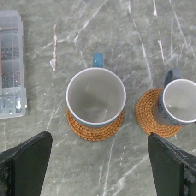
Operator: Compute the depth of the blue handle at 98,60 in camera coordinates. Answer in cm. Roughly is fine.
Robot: Around 30 cm
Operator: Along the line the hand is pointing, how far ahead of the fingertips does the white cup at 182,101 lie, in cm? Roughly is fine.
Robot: Around 15 cm
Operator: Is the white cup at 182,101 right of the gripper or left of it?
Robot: Right
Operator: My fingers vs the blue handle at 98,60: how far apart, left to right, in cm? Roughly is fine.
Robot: Left 1 cm
